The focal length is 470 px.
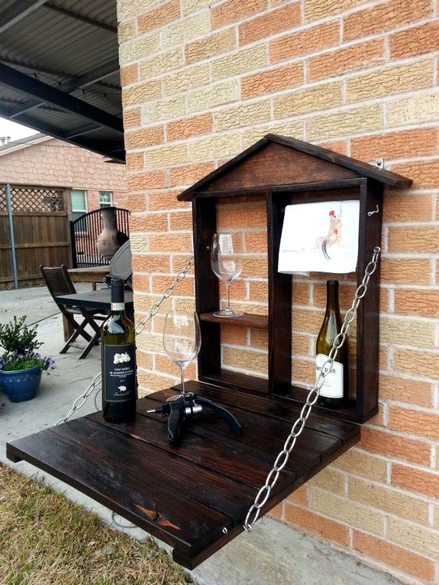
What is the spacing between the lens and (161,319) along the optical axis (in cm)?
190

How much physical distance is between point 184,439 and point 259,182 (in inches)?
30.1

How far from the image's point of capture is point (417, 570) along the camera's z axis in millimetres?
1391

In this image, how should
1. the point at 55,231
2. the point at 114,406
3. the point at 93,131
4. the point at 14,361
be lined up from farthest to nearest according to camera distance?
the point at 55,231 → the point at 93,131 → the point at 14,361 → the point at 114,406

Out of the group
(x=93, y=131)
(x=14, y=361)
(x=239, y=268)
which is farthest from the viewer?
(x=93, y=131)

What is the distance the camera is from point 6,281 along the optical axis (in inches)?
408

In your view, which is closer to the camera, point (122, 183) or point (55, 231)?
point (55, 231)

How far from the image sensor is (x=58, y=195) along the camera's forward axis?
11.6 metres

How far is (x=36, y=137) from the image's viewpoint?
12.8m

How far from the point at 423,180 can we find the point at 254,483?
0.86 m

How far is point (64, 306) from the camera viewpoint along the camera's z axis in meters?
4.81

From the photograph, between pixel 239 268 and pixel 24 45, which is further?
pixel 24 45

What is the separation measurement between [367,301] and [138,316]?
40.1 inches

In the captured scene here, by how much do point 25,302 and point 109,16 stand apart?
19.7ft

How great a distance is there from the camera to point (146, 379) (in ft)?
6.61

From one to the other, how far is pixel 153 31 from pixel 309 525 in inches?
73.0

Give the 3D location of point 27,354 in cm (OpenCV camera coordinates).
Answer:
(-140, 45, 346)

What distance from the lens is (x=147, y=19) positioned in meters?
1.75

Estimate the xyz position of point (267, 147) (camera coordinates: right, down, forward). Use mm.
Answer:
(141, -427, 1393)

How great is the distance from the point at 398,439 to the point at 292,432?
48 centimetres

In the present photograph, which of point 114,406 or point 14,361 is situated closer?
point 114,406

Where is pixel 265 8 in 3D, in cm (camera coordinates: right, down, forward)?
(14, -88, 146)

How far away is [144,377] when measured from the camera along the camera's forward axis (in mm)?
2020
